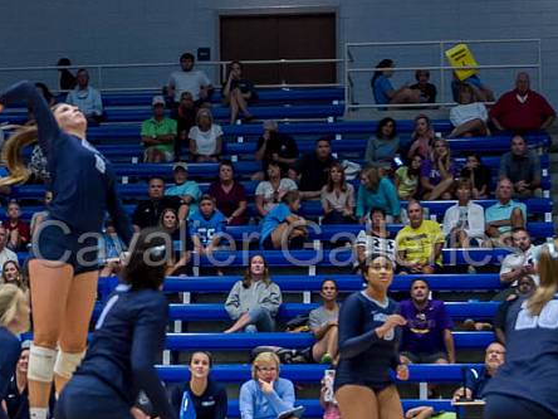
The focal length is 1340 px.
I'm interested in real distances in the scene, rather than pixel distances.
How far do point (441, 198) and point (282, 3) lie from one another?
241 inches

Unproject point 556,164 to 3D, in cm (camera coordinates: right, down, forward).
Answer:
(401, -65, 1942)

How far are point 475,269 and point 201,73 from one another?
271 inches

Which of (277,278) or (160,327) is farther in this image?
(277,278)

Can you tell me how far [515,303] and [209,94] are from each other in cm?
1434

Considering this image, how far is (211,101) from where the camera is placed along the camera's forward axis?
2124 centimetres

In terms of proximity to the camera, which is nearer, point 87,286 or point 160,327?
point 160,327

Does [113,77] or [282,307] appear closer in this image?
[282,307]

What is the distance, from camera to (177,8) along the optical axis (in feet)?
73.7

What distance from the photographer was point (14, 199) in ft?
60.6

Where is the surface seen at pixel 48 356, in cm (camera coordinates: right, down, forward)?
(-141, 90, 816)

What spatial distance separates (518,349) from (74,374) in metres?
2.08

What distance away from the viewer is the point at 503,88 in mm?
21593

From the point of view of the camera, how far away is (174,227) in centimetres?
1633

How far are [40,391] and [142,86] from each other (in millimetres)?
14757

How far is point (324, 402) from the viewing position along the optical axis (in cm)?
1338

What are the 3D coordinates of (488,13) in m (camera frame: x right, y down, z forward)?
(3.40, -3.18, 21.83)

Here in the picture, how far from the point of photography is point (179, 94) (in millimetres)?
20729

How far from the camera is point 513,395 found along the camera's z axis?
19.3 ft

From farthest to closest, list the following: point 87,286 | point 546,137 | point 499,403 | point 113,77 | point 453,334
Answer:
point 113,77, point 546,137, point 453,334, point 87,286, point 499,403

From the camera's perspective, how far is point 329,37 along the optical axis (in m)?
22.2

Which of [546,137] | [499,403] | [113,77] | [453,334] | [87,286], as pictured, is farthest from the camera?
[113,77]

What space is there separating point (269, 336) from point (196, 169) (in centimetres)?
473
